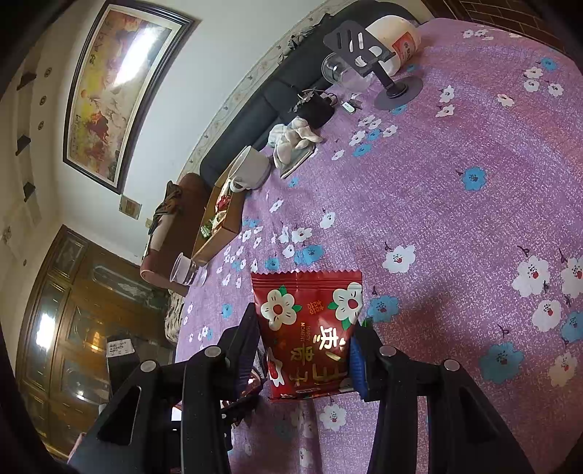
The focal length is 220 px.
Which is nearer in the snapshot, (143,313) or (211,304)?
(211,304)

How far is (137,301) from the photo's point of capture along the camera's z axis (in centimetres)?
261.4

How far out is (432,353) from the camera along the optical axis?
0.352ft

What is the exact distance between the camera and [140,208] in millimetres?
2090

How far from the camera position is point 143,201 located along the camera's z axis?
6.604 feet

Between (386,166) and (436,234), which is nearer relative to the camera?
(436,234)

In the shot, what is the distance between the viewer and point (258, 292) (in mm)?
100

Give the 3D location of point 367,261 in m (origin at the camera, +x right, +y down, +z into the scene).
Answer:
(0.057, 0.008, 0.176)

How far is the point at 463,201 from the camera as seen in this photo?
0.413 feet

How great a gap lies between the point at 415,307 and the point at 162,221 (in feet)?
5.43

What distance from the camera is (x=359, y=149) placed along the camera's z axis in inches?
9.67

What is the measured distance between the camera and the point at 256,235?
353 millimetres

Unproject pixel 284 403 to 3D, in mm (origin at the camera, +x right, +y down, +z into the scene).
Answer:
(-12, 142, 174)

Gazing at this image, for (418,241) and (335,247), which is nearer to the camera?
(418,241)

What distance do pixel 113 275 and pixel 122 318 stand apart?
2.125ft

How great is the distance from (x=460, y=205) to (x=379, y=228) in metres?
0.07

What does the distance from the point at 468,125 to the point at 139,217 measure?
292.7cm
